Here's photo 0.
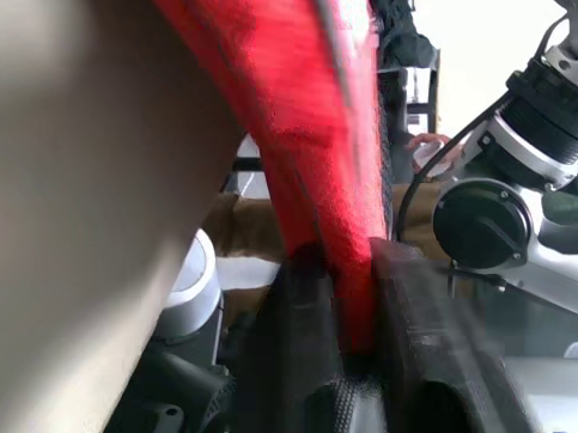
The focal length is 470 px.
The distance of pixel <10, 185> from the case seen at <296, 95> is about 60 mm.
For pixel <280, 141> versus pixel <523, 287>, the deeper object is pixel <523, 287>.
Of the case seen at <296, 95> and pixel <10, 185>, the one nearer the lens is the case seen at <296, 95>.
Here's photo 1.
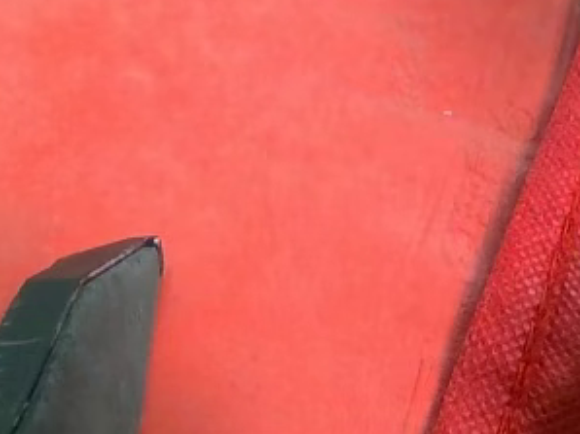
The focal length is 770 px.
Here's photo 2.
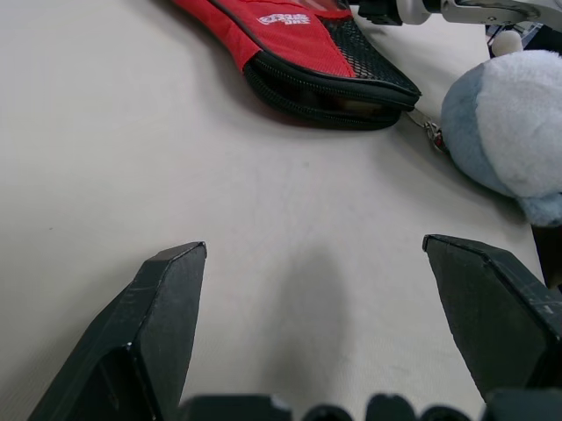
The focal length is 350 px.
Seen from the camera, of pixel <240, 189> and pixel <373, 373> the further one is pixel <240, 189>.
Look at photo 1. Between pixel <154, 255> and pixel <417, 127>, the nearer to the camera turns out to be pixel <154, 255>.
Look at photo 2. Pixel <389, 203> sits 174 mm from the camera.
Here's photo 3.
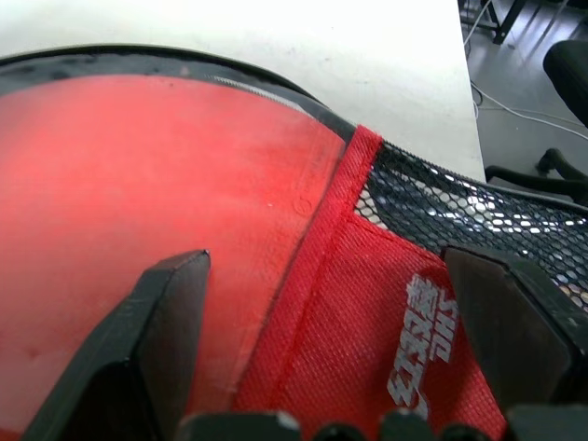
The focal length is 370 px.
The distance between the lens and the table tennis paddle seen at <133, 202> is 118 mm.
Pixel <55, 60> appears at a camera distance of 149 mm.
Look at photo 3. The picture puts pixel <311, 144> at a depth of 139 mm.
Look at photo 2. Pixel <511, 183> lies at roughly 177 mm from the camera.
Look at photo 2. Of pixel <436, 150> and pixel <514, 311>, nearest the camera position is pixel <514, 311>.
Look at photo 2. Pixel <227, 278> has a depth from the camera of 121 mm.
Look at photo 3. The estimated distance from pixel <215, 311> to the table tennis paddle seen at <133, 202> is 47 mm.
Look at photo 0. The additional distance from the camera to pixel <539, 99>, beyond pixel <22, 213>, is 191 mm.
